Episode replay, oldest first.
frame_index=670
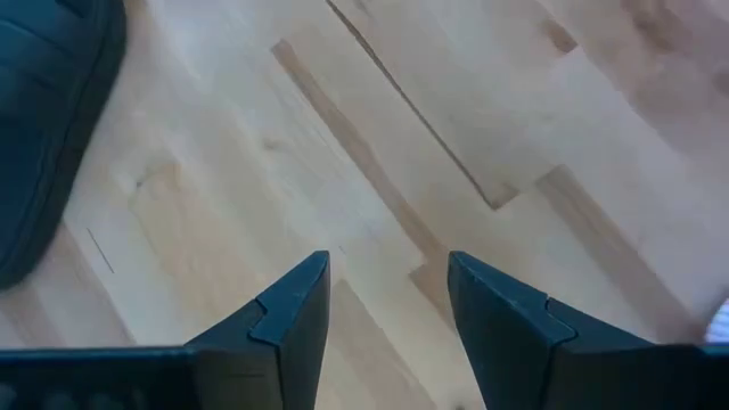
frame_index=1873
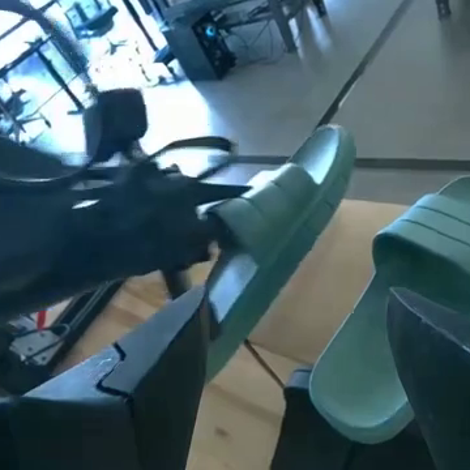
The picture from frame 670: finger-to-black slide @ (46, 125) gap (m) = 0.232
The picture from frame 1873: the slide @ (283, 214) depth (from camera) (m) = 0.310
